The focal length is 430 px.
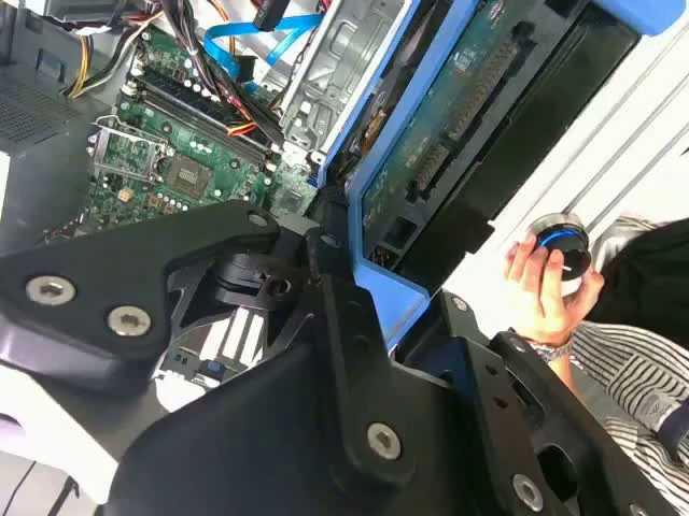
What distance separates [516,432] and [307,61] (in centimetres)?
26.0

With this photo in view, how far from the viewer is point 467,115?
0.105 m

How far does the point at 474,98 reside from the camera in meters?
0.103

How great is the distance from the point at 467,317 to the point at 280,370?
65 millimetres

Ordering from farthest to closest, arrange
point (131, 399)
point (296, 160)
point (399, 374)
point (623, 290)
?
1. point (623, 290)
2. point (296, 160)
3. point (399, 374)
4. point (131, 399)

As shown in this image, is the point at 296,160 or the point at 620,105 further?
the point at 620,105

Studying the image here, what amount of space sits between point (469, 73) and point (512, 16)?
0.048ft

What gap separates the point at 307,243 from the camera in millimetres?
113

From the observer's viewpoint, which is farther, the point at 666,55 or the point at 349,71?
the point at 666,55

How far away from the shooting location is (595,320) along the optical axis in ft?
2.726

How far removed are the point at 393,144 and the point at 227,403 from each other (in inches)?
3.67

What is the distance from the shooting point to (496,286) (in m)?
0.546

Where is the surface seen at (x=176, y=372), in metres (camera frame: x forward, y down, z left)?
(0.417, 0.114, 0.163)

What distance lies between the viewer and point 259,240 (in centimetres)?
10.4

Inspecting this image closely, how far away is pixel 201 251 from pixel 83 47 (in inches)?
15.28

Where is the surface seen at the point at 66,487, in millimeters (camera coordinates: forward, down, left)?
(1280, 703, 837)

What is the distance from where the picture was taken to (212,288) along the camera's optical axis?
102 millimetres

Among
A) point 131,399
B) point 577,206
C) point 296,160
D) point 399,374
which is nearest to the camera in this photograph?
point 131,399

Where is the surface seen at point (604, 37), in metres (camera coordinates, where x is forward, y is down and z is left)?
(0.091, -0.048, -0.057)

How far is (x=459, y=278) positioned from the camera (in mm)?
540

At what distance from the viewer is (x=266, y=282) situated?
0.344 ft

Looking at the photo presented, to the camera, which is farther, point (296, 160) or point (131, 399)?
point (296, 160)

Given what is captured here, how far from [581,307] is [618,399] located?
395 millimetres
